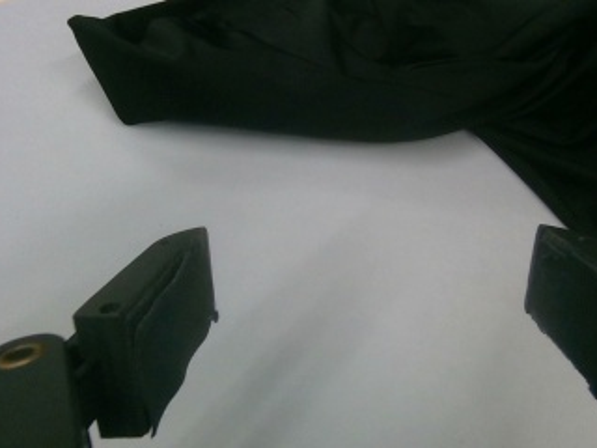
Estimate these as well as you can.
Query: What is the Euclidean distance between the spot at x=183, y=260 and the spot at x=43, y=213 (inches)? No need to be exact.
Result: 5
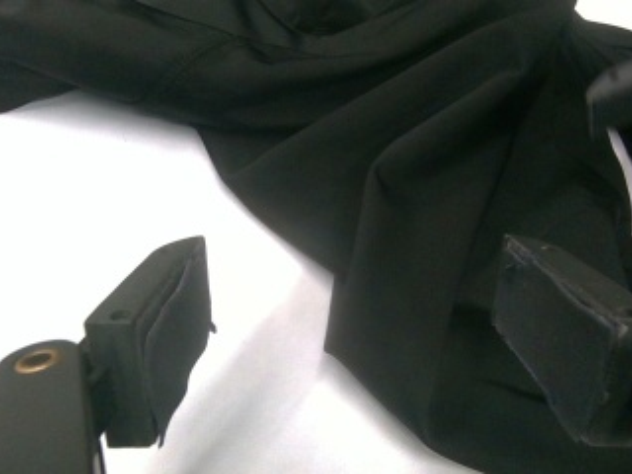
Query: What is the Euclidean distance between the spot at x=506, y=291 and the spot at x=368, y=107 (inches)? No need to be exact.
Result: 4
